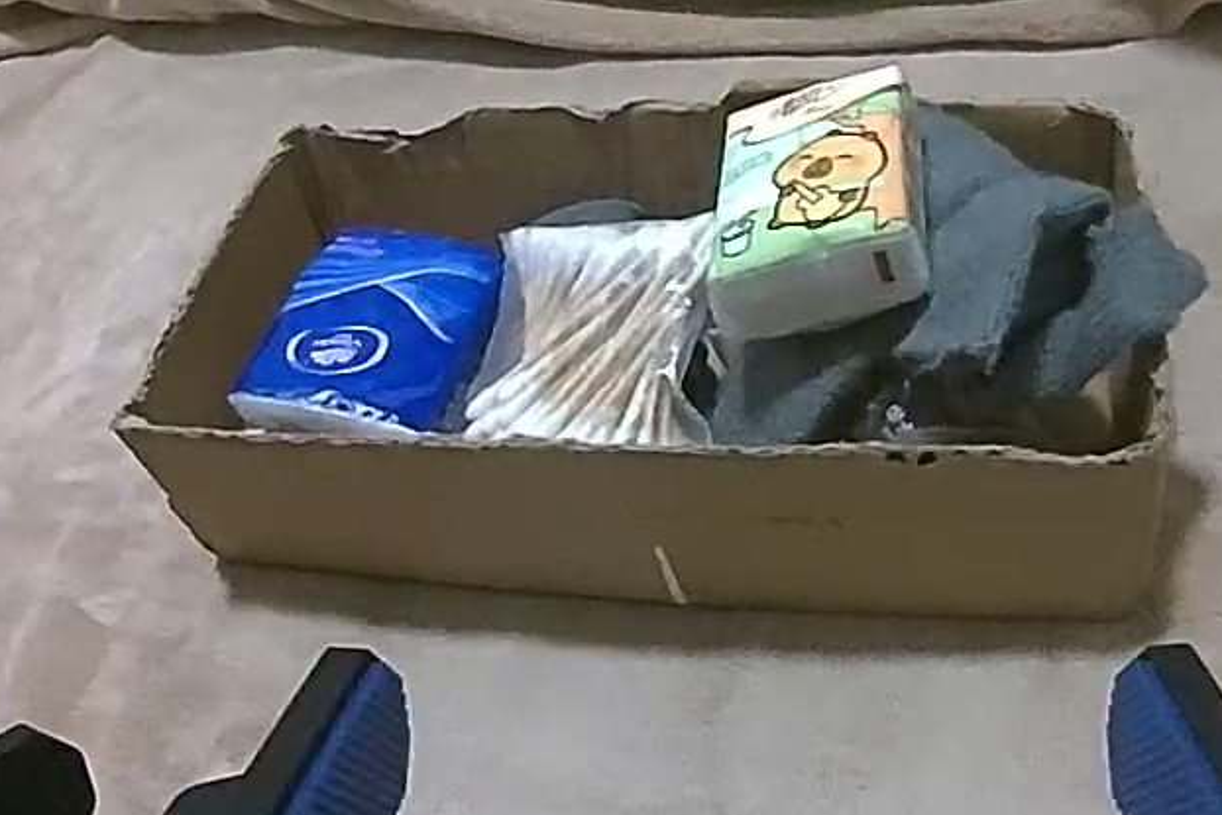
Would tapping the green-and-white tissue pack seen at [822, 201] from the right move it closer to the middle of the image? yes
Looking from the camera, on which side of the blue tissue pack seen at [372, 334] would you fail to find the green-and-white tissue pack seen at [822, 201], right or left? left
Suppose I mirror this picture across its vertical axis. Would the blue tissue pack seen at [372, 334] then appear on the right or left? right
